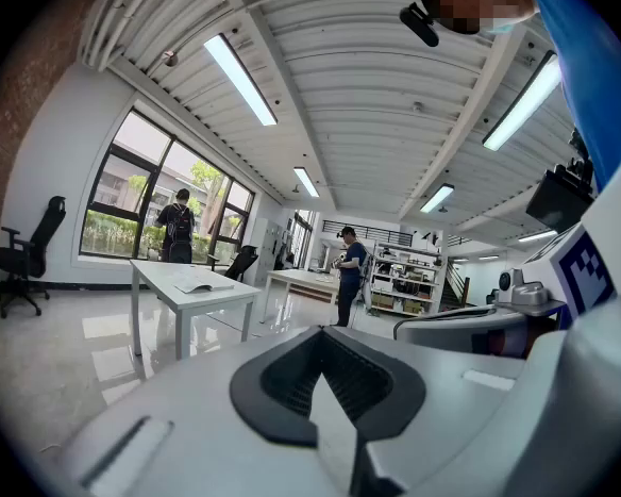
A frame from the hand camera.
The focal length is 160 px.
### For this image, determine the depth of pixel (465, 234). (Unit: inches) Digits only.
143.8

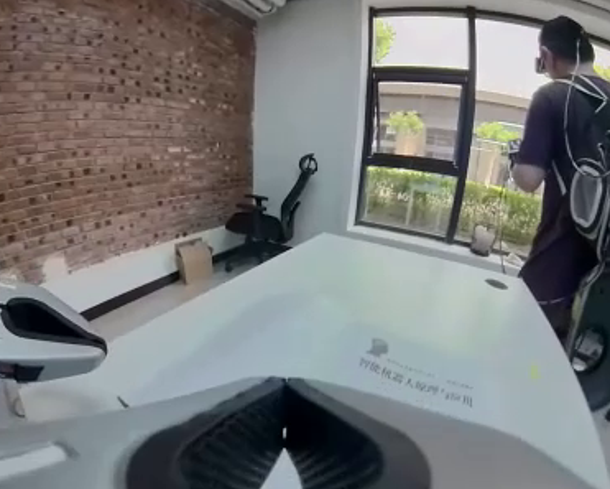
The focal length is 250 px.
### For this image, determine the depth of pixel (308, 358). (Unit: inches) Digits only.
11.0

